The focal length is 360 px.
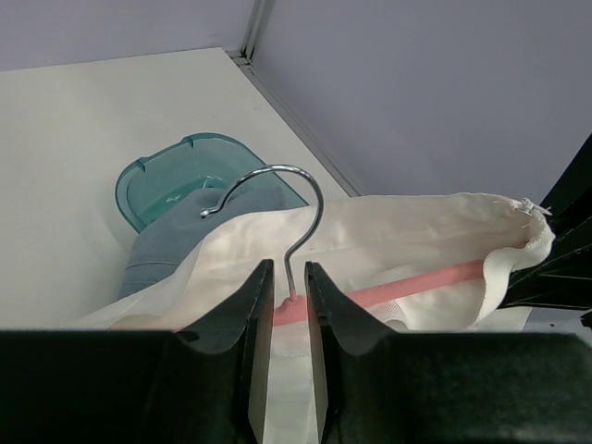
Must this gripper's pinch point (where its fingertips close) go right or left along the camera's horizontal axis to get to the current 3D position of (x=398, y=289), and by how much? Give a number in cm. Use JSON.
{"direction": "right", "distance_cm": 5.8}

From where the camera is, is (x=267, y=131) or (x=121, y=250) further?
(x=267, y=131)

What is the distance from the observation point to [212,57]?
2.905 feet

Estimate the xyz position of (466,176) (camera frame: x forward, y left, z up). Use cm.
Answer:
(70.2, -33.1, 9.6)

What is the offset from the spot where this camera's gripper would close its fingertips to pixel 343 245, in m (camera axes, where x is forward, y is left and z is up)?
(0.085, -0.032, 0.006)

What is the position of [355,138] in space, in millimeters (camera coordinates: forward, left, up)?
(852, -138, 206)

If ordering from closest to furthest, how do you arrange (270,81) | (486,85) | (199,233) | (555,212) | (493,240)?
(493,240) < (555,212) < (199,233) < (486,85) < (270,81)

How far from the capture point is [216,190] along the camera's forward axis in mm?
546

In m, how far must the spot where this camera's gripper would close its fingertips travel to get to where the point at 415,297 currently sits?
0.09

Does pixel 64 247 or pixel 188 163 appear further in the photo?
pixel 188 163

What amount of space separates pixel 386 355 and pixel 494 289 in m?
0.17

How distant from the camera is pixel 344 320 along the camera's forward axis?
86 mm

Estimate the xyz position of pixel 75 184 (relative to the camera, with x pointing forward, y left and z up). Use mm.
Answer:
(580, 360, 66)

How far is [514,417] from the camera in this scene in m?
0.03

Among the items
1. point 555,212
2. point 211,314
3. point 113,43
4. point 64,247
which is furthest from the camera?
point 113,43

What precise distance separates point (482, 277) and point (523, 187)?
0.55 metres

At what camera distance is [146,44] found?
77.7 centimetres

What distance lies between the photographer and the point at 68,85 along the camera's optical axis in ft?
2.22

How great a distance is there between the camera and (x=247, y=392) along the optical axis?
78 millimetres

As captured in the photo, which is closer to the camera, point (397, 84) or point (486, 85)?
point (486, 85)

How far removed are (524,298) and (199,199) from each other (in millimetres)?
410

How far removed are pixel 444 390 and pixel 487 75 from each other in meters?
0.71

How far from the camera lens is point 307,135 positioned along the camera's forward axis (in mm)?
895

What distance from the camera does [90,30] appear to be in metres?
0.68

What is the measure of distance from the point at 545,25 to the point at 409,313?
56.0 cm

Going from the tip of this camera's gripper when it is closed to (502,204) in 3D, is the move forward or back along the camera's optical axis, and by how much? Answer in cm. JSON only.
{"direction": "forward", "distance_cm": 2.7}

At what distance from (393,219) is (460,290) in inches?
2.16
